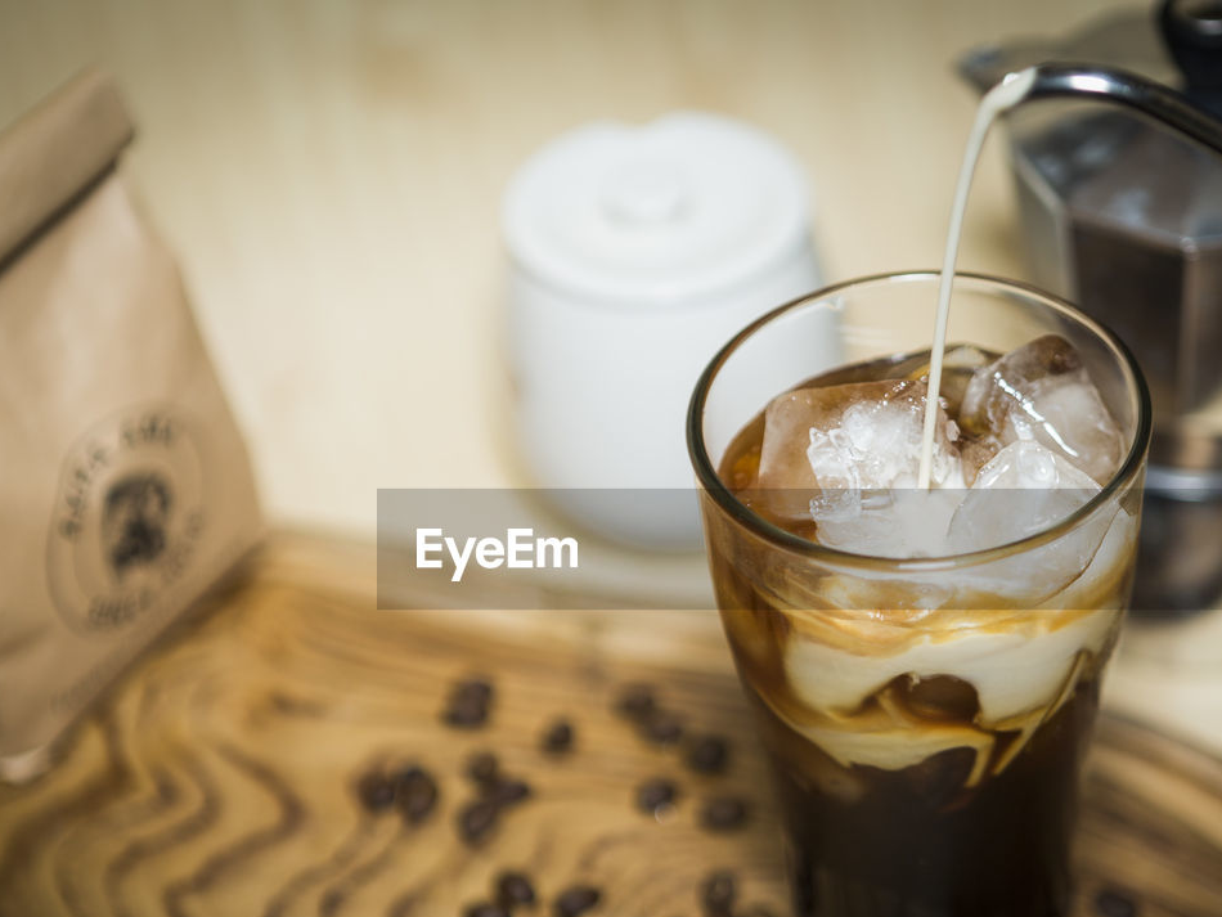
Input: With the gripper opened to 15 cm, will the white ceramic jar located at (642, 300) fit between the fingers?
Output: yep
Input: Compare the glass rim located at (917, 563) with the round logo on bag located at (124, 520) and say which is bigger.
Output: glass rim
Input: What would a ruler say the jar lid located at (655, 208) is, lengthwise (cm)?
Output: 7.7
